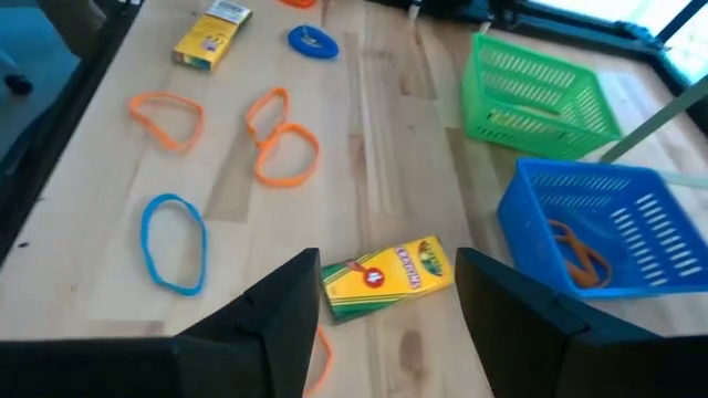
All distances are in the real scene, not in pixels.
Q: Give me the direct distance from the spot at pixel (247, 129) to the spot at pixel (614, 185).
A: Roughly 33.7 centimeters in a straight line.
Q: Guess how far the spot at pixel (247, 129) is from the lens.
A: It's roughly 30.9 centimeters from the lens.
Q: How far do you reckon the spot at pixel (168, 164) is from the spot at pixel (600, 249)?
A: That's roughly 37.8 centimeters.
Q: Is the separation between the spot at pixel (162, 97) and the camera under 21 centimeters? Answer yes or no.
A: No.
Q: Tell me if the spot at pixel (592, 27) is beyond 120 centimeters from the camera. Answer yes or no.
A: No.
Q: Distance of the spot at pixel (168, 164) from the lens?
A: Looks like 27.2 centimeters.
Q: Give me the depth of the spot at pixel (614, 185).
A: 32.8 centimeters or so.
